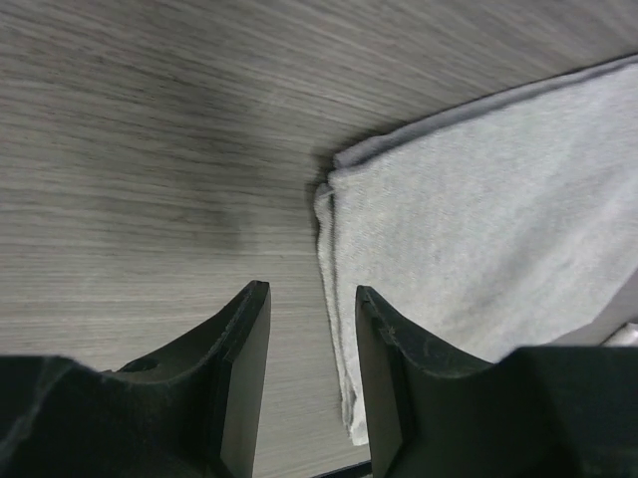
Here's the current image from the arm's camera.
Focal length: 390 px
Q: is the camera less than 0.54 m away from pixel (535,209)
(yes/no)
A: Yes.
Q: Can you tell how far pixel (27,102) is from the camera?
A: 0.099 m.
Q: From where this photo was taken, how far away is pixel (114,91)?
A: 0.106 m.
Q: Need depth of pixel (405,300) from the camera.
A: 0.234 m.
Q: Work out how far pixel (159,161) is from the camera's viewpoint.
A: 0.123 m.
